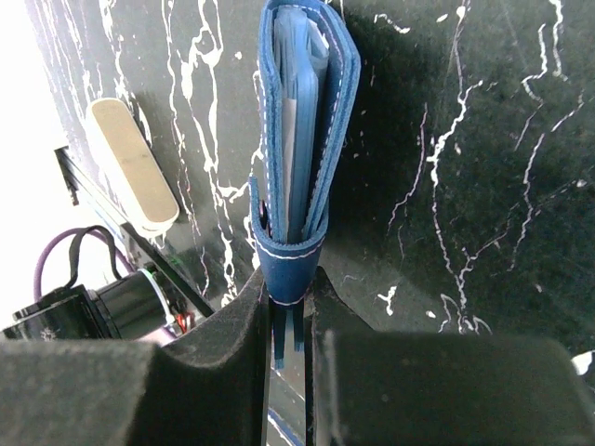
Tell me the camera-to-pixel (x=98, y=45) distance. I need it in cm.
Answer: roughly 31.2 cm
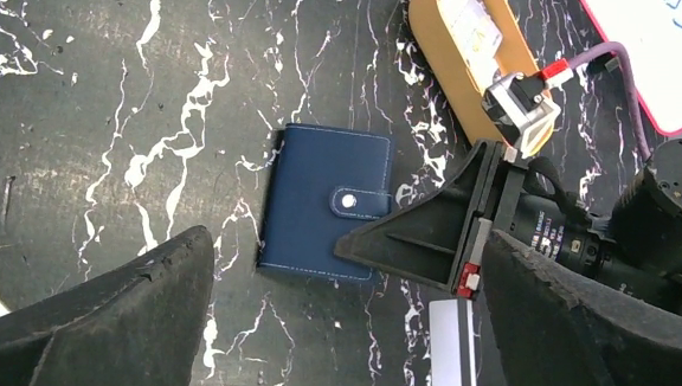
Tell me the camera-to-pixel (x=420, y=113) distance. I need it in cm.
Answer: roughly 46.1 cm
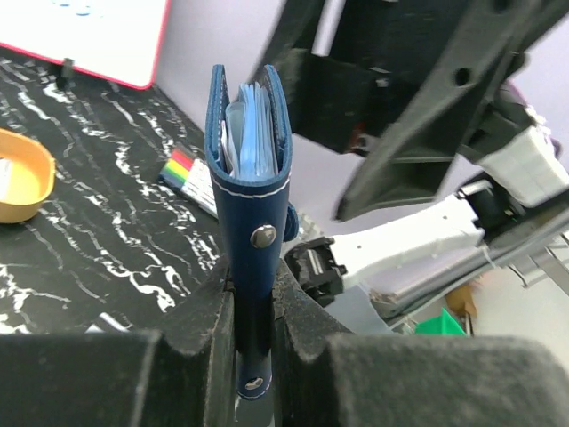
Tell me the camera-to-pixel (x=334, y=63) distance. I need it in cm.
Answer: roughly 22.0 cm
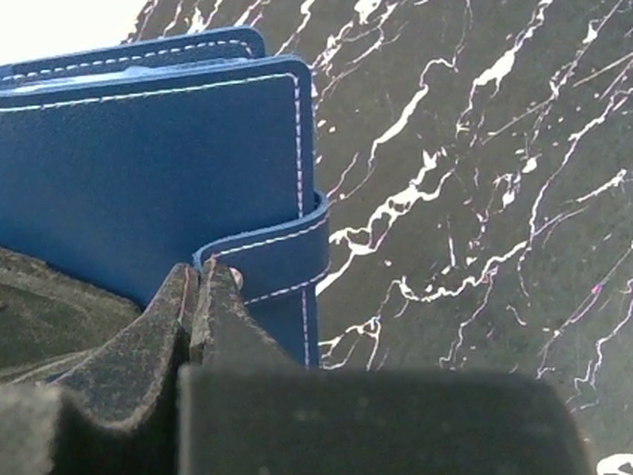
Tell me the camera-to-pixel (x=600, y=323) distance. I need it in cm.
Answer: roughly 34.7 cm
